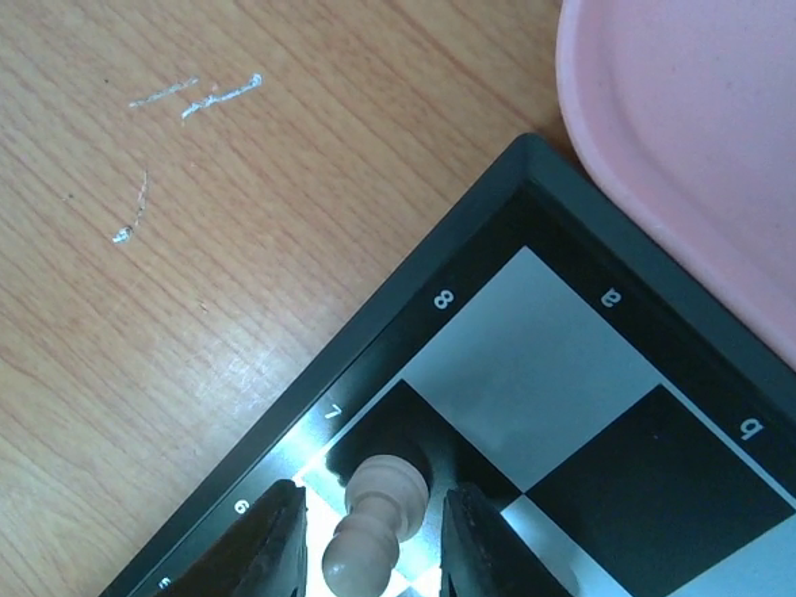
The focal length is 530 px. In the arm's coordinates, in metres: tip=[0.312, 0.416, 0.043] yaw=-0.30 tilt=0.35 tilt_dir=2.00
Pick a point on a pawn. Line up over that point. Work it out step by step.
Pawn: pixel (387, 494)
Going straight down, the gripper lands at: (380, 512)
Error right in the image ≈ 0.001 m
Error up in the image ≈ 0.003 m
Image right, in the arm's axes = (cos(yaw), sin(yaw)) = (cos(-0.30), sin(-0.30)) = (0.955, -0.296)
Image up, in the arm's axes = (-sin(yaw), cos(yaw)) = (0.296, 0.955)
Move = error right × image right + error up × image up = 0.001 × (0.955, -0.296) + 0.003 × (0.296, 0.955) = (0.002, 0.003) m
New position = tip + move = (0.312, 0.416) + (0.002, 0.003) = (0.314, 0.419) m
Length of the move = √(0.002² + 0.003²) = 0.004 m
Already lined up (within 0.02 m)? 0.004 < 0.02, so yes
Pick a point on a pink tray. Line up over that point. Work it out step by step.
Pink tray: pixel (681, 91)
Going straight down, the gripper lands at: (380, 512)
Error right in the image ≈ 0.048 m
Error up in the image ≈ 0.074 m
Image right, in the arm's axes = (cos(yaw), sin(yaw)) = (cos(-0.30), sin(-0.30)) = (0.955, -0.296)
Image up, in the arm's axes = (-sin(yaw), cos(yaw)) = (0.296, 0.955)
Move = error right × image right + error up × image up = 0.048 × (0.955, -0.296) + 0.074 × (0.296, 0.955) = (0.068, 0.056) m
New position = tip + move = (0.312, 0.416) + (0.068, 0.056) = (0.380, 0.472) m
Length of the move = √(0.068² + 0.056²) = 0.088 m
Already lined up (within 0.02 m)? 0.088 ≥ 0.02, so no
